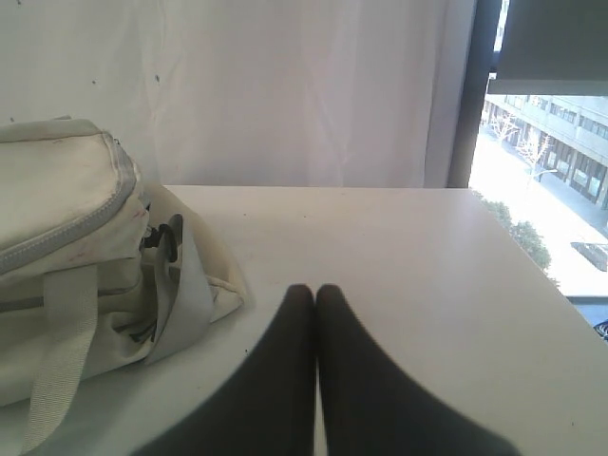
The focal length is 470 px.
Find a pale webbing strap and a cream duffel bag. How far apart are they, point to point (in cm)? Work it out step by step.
Pale webbing strap: pixel (70, 289), depth ≈ 36.3 cm
Cream duffel bag: pixel (117, 277), depth ≈ 39.9 cm
Difference across the image ≈ 2.1 cm
Depth difference = 39.9 − 36.3 = 3.6 cm
Straight-line distance = √(difference across the image² + depth difference²) = √(2.1² + 3.6²) = 4.2 cm
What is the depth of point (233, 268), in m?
0.49
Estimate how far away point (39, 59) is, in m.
0.69
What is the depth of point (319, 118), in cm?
76.6
